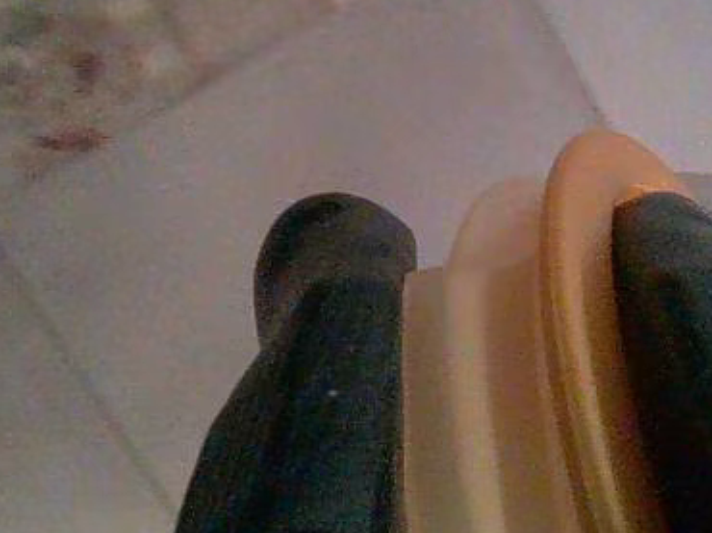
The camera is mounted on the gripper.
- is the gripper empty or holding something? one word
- holding
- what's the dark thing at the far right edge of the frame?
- black gripper finger
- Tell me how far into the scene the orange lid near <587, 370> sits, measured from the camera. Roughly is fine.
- Seen from the camera, the orange lid near <587, 370> lies at a depth of 65 mm.
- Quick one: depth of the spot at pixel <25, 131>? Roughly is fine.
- In camera coordinates, the spot at pixel <25, 131> has a depth of 637 mm.
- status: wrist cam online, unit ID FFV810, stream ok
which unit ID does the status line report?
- FFV810
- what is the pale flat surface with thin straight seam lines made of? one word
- tiles
